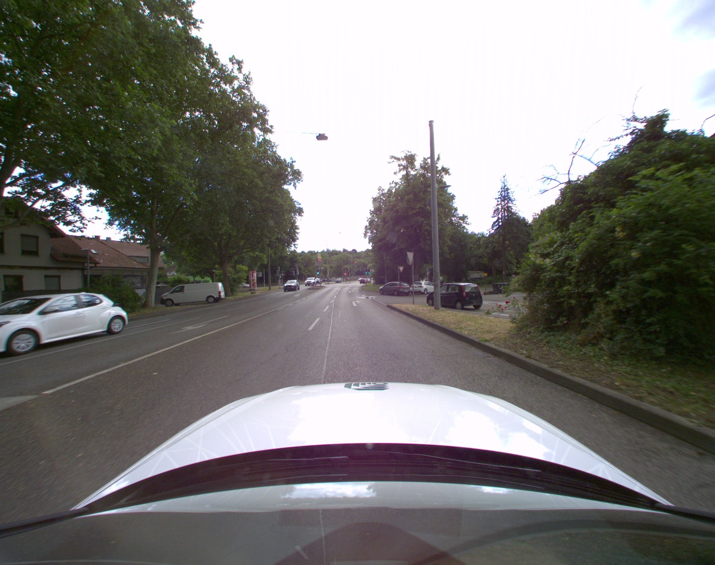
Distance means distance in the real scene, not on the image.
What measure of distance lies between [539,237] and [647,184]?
2264 mm

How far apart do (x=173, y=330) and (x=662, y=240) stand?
1245 cm

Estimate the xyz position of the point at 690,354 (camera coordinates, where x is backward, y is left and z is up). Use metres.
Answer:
(-3.80, -4.66, -1.03)

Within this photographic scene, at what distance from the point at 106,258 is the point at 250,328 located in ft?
101

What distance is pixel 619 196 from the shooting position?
4337 millimetres

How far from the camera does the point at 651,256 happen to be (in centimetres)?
360

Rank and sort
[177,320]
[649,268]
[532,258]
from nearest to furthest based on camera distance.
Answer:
1. [649,268]
2. [532,258]
3. [177,320]

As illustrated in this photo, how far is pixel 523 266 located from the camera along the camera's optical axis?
22.3 feet

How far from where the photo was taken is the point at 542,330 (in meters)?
6.04

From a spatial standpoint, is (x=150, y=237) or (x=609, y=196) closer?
(x=609, y=196)

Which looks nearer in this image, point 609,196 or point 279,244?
point 609,196

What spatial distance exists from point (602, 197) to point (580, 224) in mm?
534

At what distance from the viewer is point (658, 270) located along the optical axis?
3.59 meters

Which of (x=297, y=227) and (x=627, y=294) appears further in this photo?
(x=297, y=227)

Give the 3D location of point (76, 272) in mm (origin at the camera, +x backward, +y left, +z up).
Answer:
(-20090, 21469, 652)

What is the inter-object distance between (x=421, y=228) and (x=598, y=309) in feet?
94.5

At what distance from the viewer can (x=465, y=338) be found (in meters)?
6.86

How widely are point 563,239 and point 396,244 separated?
28653 millimetres

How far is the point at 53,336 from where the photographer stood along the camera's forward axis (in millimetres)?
7223

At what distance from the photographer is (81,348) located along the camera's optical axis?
7.18 meters

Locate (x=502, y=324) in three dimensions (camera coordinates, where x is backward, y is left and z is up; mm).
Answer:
(-8261, -4320, -1310)

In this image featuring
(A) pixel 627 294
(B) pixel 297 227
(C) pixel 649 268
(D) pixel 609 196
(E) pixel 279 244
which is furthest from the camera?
(E) pixel 279 244

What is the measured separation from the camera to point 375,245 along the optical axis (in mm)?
39608
